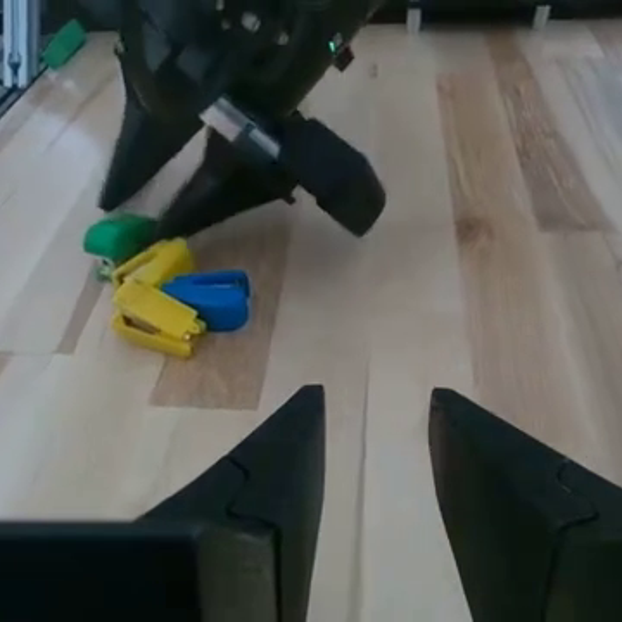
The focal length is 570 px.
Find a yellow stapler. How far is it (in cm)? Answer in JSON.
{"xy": [158, 322], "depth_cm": 24.2}
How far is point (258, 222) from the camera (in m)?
0.312
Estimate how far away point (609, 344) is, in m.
0.242
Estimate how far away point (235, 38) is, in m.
0.234
